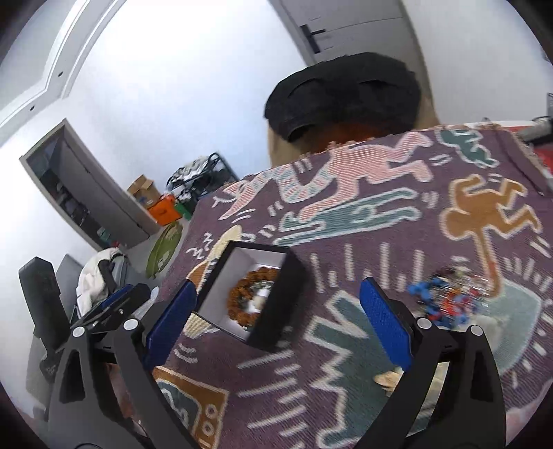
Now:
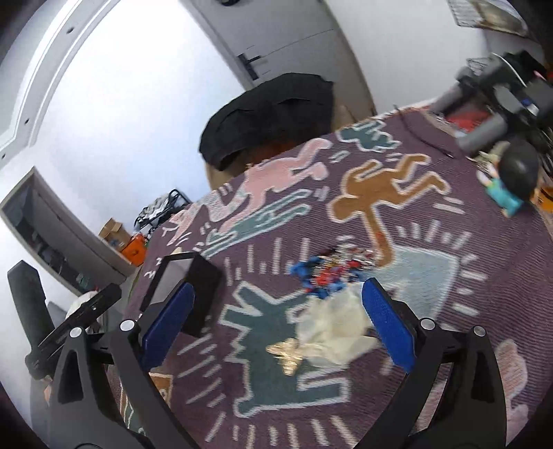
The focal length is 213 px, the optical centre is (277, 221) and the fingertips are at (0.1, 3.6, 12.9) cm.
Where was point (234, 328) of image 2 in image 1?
[328, 349]
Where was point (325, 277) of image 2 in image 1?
[450, 305]
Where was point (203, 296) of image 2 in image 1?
[283, 301]
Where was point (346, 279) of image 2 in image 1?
[470, 311]
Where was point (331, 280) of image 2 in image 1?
[458, 309]
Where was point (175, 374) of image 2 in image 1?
[233, 391]
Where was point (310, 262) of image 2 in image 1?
[433, 284]
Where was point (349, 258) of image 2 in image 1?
[470, 286]
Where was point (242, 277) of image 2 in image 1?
[338, 285]
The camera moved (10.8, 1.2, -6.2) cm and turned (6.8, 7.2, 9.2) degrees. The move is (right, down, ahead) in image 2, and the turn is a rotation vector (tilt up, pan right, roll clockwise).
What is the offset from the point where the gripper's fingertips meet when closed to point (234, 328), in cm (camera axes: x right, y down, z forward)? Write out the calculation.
In image 1: (328, 349)
Lens distortion: too large to triangulate
Depth by eye ≈ 24.3 cm
Right of the camera ≈ -5.4 cm
Down from the camera ≈ 13.7 cm
From the fingertips = (right, down, depth) − fingertips = (-5.4, 13.7, 24.3) − (0.1, 3.6, 12.9) = (-5.5, 10.1, 11.4) cm
Between the fingers? no
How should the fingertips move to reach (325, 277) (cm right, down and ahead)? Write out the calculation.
In image 1: (450, 305)
Lens distortion: too large to triangulate
Depth by eye ≈ 21.1 cm
Right of the camera ≈ 5.0 cm
Down from the camera ≈ 5.8 cm
From the fingertips = (right, down, depth) − fingertips = (5.0, 5.8, 21.1) − (0.1, 3.6, 12.9) = (4.9, 2.2, 8.2) cm
Between the fingers? no
